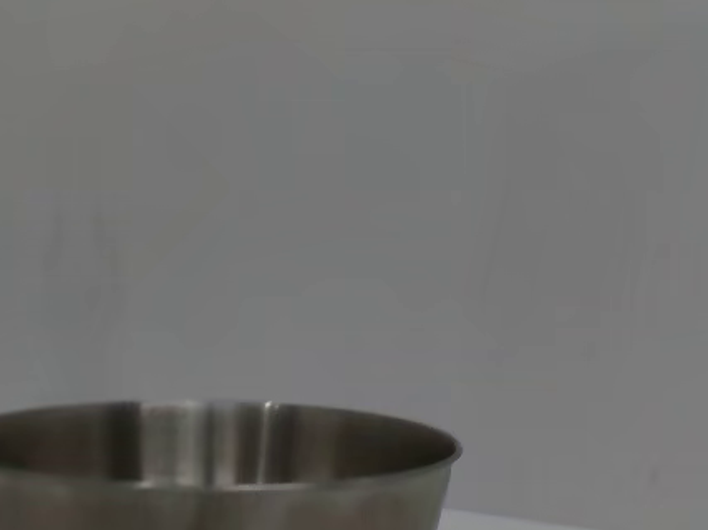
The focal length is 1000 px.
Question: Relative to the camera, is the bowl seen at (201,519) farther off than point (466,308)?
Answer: no

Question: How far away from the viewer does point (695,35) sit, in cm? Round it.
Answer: 63cm

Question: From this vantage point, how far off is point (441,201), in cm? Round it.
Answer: 70cm

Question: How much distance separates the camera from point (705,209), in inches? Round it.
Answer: 25in

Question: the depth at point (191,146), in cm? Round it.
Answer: 78cm

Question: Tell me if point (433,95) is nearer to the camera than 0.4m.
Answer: no

